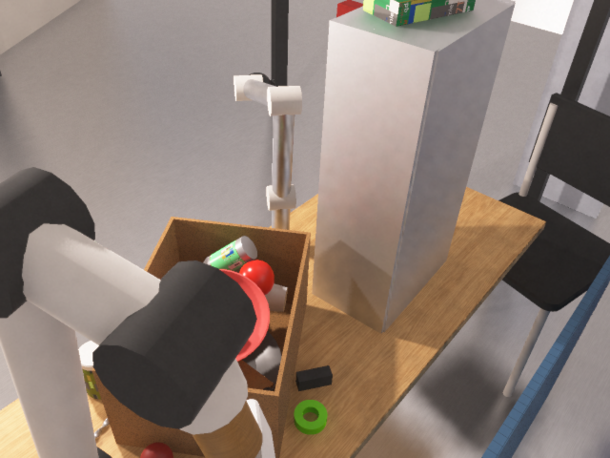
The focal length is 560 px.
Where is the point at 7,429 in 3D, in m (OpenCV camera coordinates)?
(-0.554, 0.373, 1.042)

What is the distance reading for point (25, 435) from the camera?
103.5cm

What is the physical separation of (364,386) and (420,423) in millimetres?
789

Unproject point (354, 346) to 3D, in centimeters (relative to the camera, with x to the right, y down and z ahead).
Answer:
(10.7, 25.7, 122.2)

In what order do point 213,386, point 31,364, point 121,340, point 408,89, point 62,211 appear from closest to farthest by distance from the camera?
point 121,340, point 213,386, point 62,211, point 31,364, point 408,89

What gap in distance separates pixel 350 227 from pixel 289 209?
0.841 feet

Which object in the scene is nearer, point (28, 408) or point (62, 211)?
point (62, 211)

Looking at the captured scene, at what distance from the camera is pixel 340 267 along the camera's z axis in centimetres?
122.5

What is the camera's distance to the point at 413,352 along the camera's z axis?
3.988 feet

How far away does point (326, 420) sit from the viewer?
106.3 centimetres

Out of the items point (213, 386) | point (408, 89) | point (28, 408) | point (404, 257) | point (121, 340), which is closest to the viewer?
point (121, 340)

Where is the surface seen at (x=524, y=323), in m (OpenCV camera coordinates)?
(0.851, 0.367, 2.171)

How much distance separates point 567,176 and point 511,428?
1.168m

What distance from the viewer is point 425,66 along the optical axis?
861 millimetres

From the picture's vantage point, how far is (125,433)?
3.283ft

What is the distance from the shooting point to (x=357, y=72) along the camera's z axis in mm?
944

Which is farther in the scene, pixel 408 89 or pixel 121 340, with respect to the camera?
pixel 408 89

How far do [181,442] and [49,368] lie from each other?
51.3 cm

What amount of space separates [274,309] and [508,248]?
703 mm

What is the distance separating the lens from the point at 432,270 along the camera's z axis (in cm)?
137.2

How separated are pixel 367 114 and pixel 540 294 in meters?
0.977

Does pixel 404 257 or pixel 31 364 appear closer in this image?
pixel 31 364

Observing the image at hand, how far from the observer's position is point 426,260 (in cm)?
129.1
